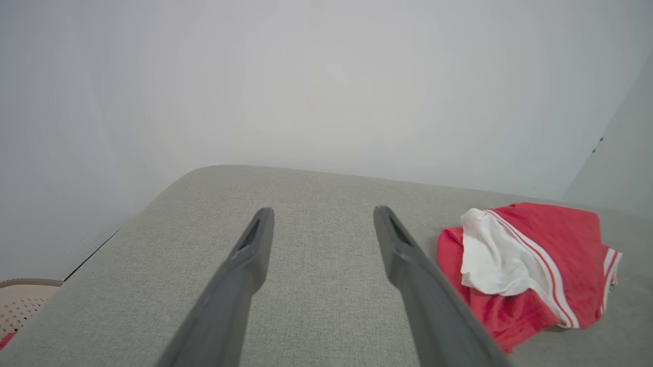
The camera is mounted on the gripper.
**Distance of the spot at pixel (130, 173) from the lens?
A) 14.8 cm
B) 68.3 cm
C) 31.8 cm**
B)

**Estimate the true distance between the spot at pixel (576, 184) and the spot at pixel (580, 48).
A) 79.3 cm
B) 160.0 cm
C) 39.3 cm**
C)

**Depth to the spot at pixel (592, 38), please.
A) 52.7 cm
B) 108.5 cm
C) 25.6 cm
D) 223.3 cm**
A)

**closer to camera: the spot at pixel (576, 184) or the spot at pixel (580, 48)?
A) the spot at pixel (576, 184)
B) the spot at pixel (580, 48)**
B)

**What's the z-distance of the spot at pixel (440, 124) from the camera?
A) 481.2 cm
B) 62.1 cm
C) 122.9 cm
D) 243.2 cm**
B)

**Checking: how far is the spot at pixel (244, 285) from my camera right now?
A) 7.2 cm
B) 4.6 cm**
A)

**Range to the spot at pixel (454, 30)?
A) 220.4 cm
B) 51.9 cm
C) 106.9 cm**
B)

